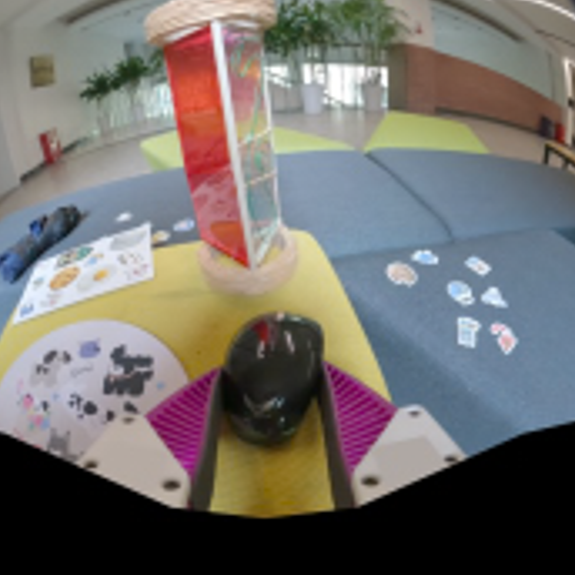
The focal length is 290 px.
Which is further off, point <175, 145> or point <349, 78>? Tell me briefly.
Point <349, 78> sits farther back.
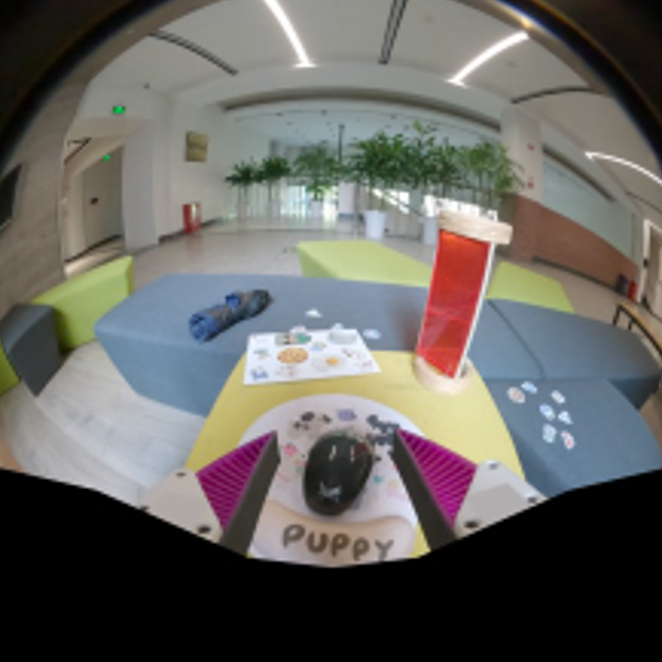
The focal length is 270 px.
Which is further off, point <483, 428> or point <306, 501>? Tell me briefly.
Point <483, 428> sits farther back.
